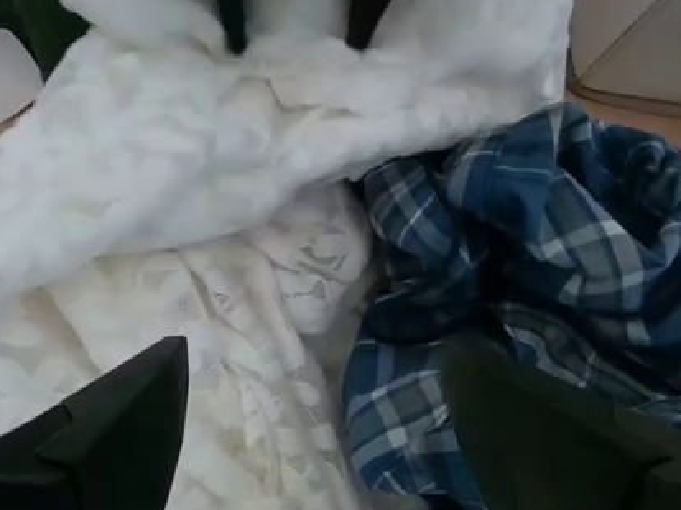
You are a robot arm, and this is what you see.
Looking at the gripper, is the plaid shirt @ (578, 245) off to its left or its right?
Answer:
right
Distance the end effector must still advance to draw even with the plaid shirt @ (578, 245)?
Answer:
0.064 m
